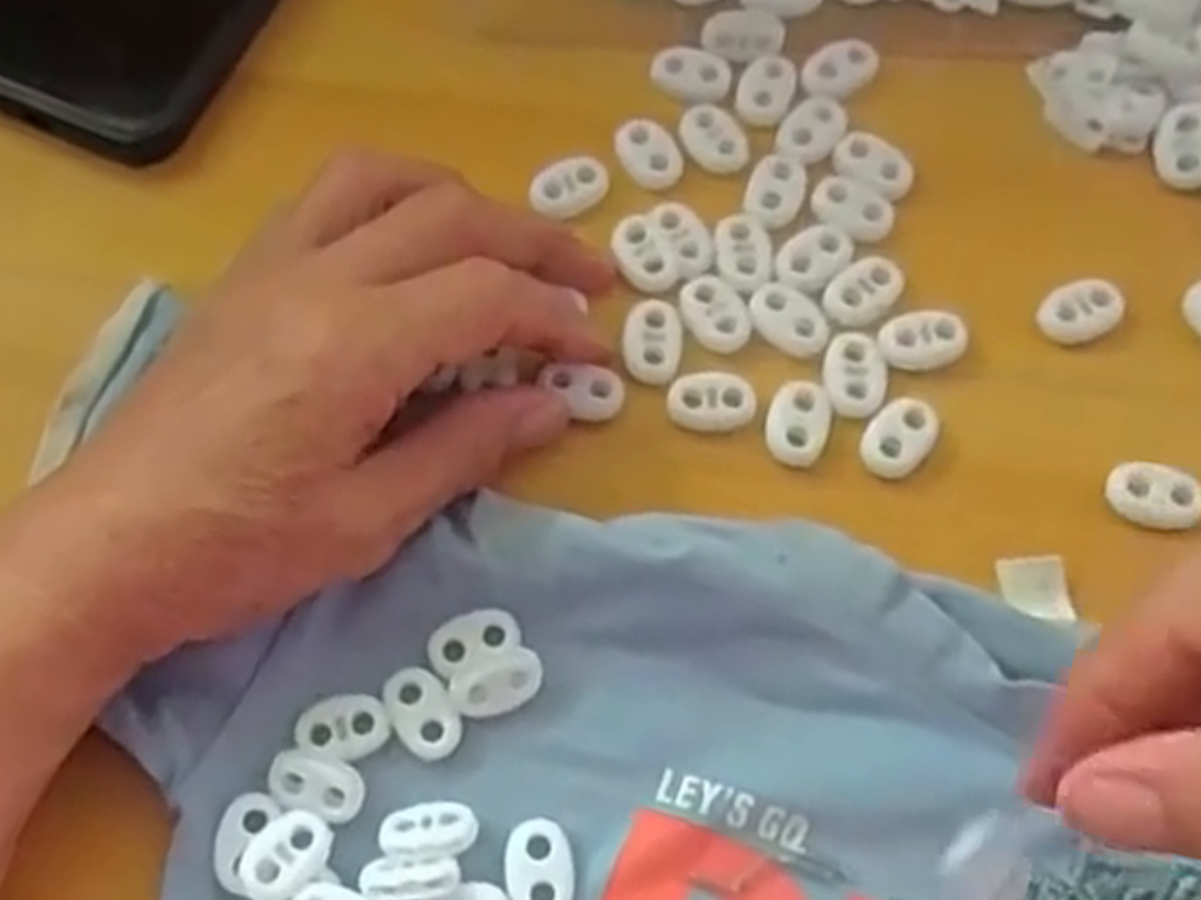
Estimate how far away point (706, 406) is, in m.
0.337
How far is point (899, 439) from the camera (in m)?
0.332
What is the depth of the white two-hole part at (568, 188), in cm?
36.5
